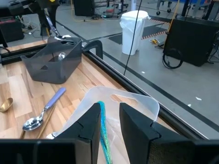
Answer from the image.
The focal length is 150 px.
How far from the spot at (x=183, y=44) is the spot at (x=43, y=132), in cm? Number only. 222.0
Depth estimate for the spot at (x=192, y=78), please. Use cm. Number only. 191.8
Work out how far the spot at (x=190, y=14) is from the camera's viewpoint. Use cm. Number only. 357.4
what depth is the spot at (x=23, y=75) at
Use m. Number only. 0.489
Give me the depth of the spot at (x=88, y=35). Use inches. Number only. 123.3
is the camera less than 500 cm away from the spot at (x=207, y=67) yes
